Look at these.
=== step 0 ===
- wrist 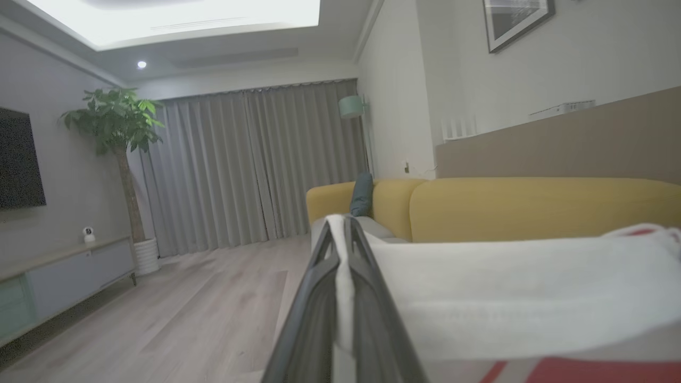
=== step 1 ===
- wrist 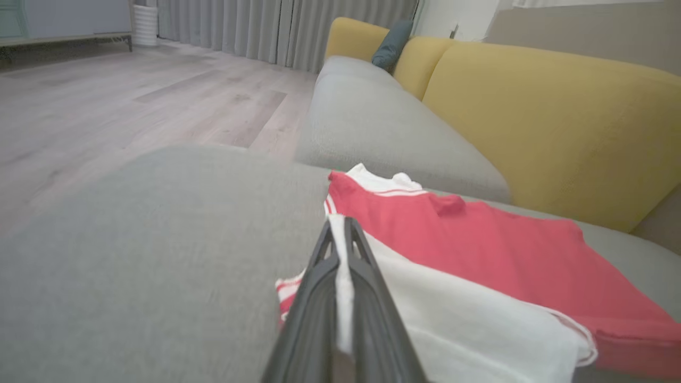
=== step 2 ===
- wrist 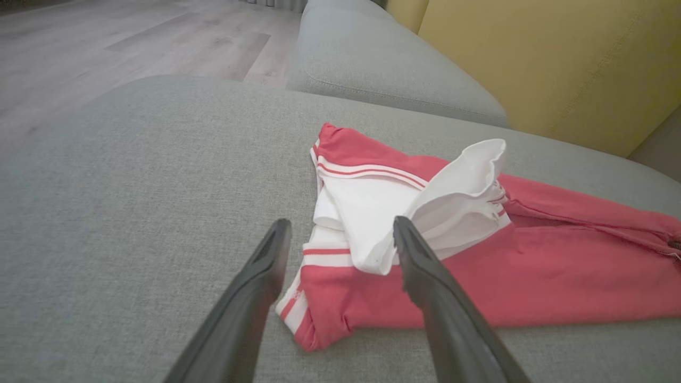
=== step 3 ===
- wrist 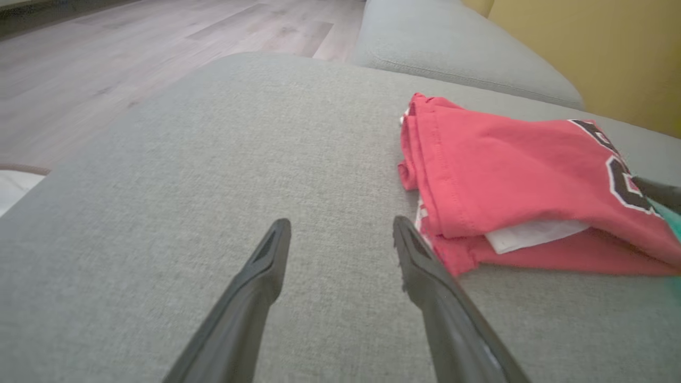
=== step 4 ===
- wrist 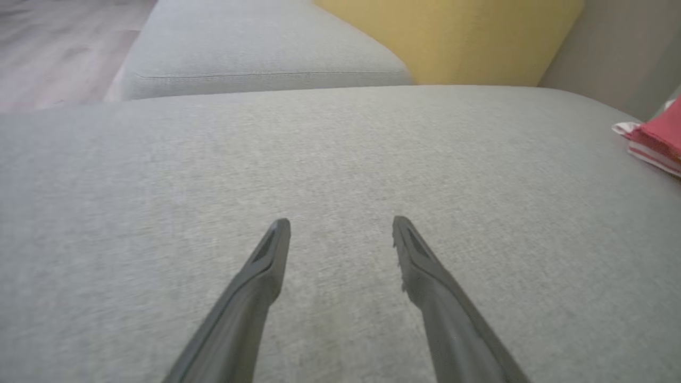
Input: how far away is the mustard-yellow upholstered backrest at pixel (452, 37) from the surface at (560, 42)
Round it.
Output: 1 ft.
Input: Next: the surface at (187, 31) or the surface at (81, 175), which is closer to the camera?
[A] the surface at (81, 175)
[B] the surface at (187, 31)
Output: A
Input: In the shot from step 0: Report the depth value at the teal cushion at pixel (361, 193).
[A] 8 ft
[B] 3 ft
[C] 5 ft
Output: A
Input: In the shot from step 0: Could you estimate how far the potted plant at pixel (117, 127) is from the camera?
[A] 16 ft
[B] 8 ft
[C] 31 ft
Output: B
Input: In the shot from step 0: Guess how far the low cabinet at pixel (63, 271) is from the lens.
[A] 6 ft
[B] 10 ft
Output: A
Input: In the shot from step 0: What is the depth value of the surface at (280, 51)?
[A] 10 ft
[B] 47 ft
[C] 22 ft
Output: A
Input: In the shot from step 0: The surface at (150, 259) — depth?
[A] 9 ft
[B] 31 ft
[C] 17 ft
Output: A
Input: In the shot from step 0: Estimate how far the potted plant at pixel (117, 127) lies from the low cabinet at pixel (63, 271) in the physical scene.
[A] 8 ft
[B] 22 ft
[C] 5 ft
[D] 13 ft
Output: C
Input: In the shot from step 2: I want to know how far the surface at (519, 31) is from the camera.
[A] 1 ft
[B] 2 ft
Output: B
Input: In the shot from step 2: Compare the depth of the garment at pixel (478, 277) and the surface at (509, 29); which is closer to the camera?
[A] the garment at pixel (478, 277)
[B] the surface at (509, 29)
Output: A
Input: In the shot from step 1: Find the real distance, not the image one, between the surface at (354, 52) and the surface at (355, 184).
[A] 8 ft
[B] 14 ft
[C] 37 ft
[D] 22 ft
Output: A
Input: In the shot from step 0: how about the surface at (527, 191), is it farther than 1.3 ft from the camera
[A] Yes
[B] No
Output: A
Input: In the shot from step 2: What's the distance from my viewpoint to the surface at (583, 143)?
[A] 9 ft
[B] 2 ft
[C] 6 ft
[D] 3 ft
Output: B
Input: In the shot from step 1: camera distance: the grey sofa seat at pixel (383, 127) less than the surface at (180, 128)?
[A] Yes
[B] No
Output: A
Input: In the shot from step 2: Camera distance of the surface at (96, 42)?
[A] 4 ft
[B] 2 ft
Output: A
